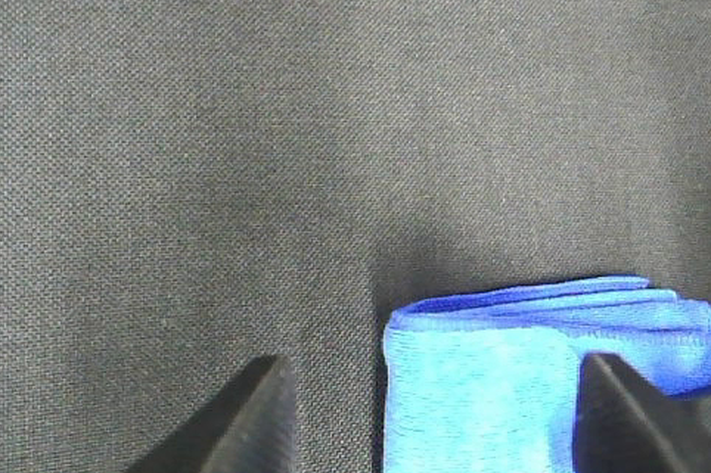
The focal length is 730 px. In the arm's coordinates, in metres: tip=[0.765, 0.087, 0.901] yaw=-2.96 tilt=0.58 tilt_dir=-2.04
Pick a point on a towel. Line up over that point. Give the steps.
Towel: at (483, 453)
Spot straight below the gripper: (263, 334)
Error right in the image ≈ 0.082 m
Error up in the image ≈ -0.046 m
Image right, in the arm's axes = (cos(yaw), sin(yaw)) = (cos(-2.96), sin(-2.96)) = (-0.984, -0.181)
Image up, in the arm's axes = (-sin(yaw), cos(yaw)) = (0.181, -0.984)
Move = error right * image right + error up * image up = 0.082 * (-0.984, -0.181) + (-0.046) * (0.181, -0.984) = (-0.089, 0.030) m
Goal = tip + move = (0.765, 0.087) + (-0.089, 0.030) = (0.676, 0.117) m
Distance to move = sqrt((-0.089)^2 + 0.030^2) = 0.094 m
Lined up before moving (within 0.02 m)? 0.094 >= 0.02, so no
